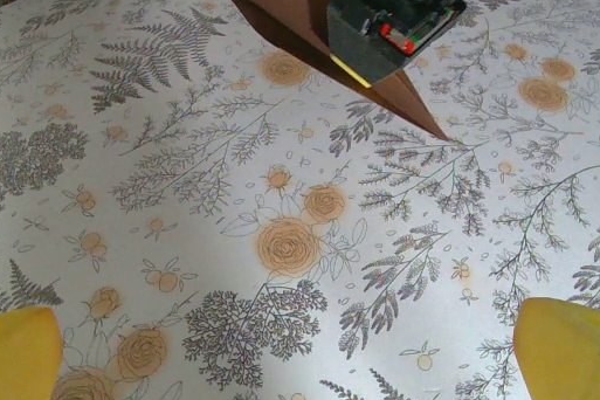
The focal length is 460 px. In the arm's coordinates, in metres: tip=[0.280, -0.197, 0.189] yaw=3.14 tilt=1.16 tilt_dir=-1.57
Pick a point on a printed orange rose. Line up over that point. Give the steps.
Printed orange rose: at (288, 243)
Where the gripper would land: below the picture
Error right in the picture: about 0.002 m
Error up in the picture: about 0.117 m
Picture right, in the arm's axes = (cos(yaw), sin(yaw)) = (cos(3.14), sin(3.14)) = (-1.000, 0.002)
Picture up, in the arm's axes = (-sin(yaw), cos(yaw)) = (-0.002, -1.000)
Move = error right * picture right + error up * picture up = 0.002 * (-1.000, 0.002) + 0.117 * (-0.002, -1.000) = (-0.002, -0.117) m
Goal = tip + move = (0.280, -0.197) + (-0.002, -0.117) = (0.278, -0.314) m
Length of the move = sqrt((-0.002)^2 + (-0.117)^2) = 0.117 m
Lined up before moving (within 0.02 m)? 0.117 >= 0.02, so no
